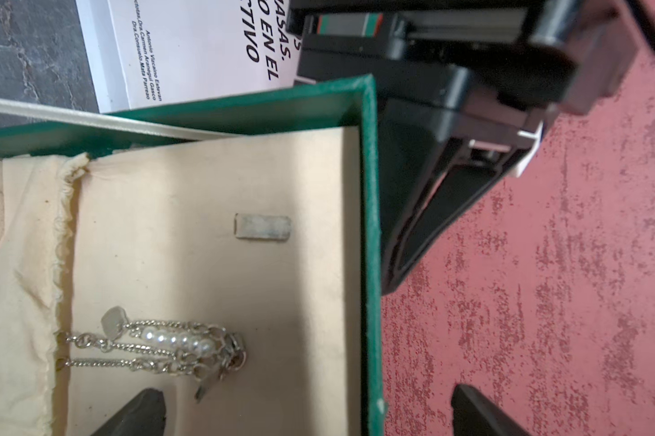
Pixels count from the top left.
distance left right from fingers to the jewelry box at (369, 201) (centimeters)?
Right 1.7 cm.
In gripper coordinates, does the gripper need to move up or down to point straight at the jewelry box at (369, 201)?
Up.
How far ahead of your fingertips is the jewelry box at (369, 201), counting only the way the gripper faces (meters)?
0.015 m.
